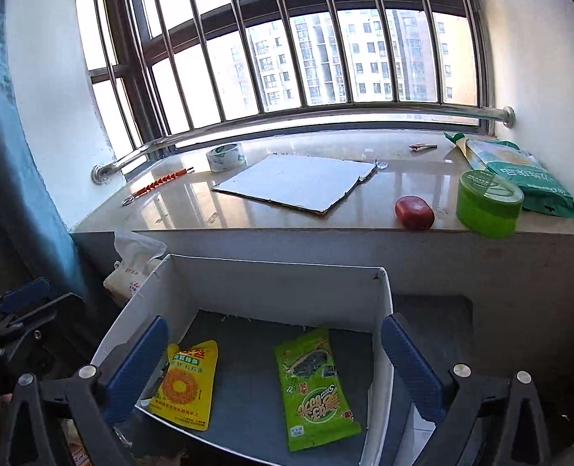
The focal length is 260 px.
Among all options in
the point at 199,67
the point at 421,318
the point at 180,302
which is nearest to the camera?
the point at 421,318

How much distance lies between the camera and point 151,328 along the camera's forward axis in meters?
0.09

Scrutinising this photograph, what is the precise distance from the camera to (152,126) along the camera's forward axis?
83.5 centimetres

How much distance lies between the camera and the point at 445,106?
53.2 centimetres

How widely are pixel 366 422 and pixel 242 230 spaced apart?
0.30 metres

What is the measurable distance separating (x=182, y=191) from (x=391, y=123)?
0.65 meters

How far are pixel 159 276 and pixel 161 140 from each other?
2.256 ft

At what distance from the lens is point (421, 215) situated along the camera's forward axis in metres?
0.28

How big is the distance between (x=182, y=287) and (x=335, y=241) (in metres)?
0.24

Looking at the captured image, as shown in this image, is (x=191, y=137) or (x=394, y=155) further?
(x=191, y=137)

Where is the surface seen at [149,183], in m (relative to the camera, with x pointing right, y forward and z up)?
(-0.415, 0.694, 0.156)

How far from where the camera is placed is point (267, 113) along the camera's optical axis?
0.68 metres

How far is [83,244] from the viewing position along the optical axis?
0.52m

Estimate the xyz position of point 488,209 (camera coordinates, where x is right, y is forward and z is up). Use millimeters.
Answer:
(247, 243, 32)

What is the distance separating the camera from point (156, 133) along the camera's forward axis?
0.86m

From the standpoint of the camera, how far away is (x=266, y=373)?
29.2 centimetres

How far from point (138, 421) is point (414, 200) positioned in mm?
478

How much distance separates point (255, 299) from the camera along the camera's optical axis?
1.112 feet

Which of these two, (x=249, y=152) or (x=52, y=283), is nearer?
(x=52, y=283)

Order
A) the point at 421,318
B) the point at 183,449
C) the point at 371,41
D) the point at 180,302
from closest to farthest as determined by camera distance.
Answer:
the point at 183,449
the point at 421,318
the point at 180,302
the point at 371,41

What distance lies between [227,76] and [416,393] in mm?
812

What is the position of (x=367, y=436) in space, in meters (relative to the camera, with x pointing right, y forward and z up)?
(0.089, 0.197, -0.211)

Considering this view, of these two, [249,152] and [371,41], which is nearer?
[371,41]
